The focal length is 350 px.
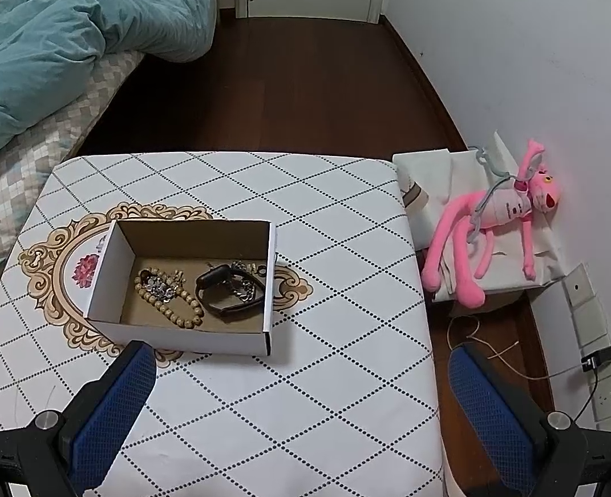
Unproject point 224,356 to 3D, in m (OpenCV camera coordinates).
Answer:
(-0.084, 0.113, 0.348)

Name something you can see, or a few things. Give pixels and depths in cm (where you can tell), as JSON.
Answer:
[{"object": "small open cardboard box", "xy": [185, 339], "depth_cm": 30.9}, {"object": "patterned white cloth", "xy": [276, 427], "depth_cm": 31.2}, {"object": "pink plush toy", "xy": [492, 221], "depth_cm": 76.4}, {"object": "tan bead bracelet", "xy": [182, 307]}, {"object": "black watch-like band", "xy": [227, 296]}]

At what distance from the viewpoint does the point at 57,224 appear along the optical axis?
424mm

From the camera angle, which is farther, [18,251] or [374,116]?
[374,116]

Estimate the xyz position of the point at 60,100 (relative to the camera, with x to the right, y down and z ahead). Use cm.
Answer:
(-48.7, -29.3, 52.9)

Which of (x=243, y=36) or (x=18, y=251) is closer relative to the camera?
(x=18, y=251)

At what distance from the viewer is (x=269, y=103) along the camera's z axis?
1.36m

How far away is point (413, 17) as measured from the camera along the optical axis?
1.48 m

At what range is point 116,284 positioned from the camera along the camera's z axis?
1.152ft

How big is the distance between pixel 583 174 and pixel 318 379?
71.3cm

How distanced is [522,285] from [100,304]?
82.0 cm

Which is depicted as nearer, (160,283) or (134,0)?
(160,283)

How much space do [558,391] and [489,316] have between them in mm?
295

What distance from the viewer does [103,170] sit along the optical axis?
0.49 m

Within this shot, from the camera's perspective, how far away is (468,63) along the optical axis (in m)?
1.04

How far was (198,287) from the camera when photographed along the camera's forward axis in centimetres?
35.8

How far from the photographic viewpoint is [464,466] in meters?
0.67

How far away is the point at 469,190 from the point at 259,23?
1783mm
